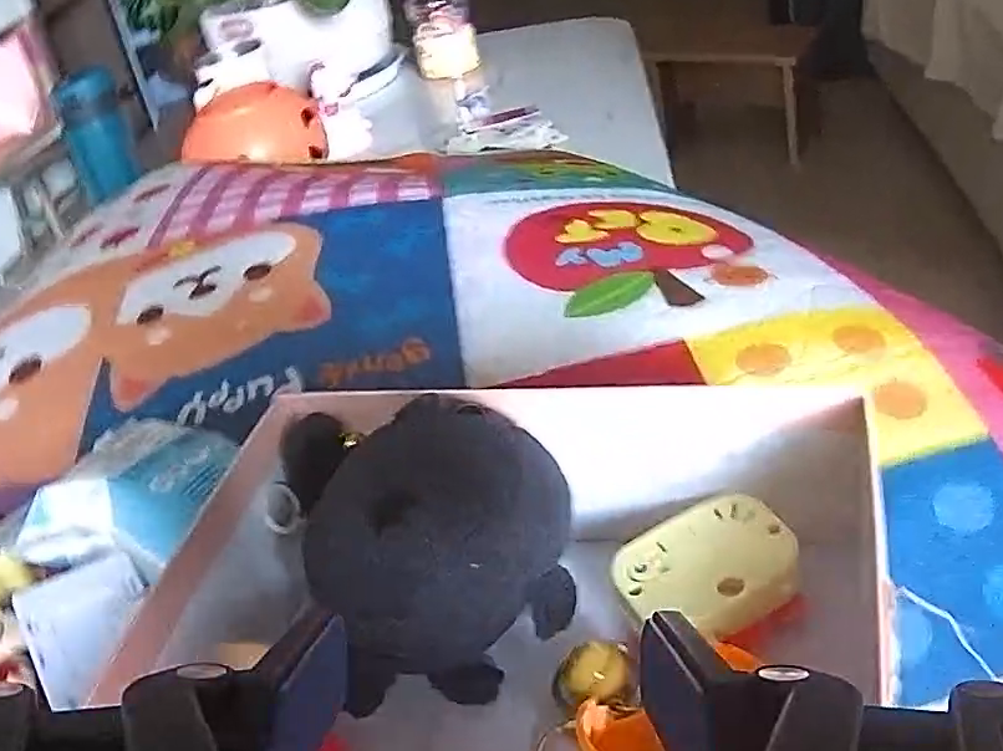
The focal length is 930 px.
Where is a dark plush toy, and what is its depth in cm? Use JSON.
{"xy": [438, 526], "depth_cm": 24.4}
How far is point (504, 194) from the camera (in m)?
0.544
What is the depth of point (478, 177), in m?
0.591
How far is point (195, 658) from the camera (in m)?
0.254
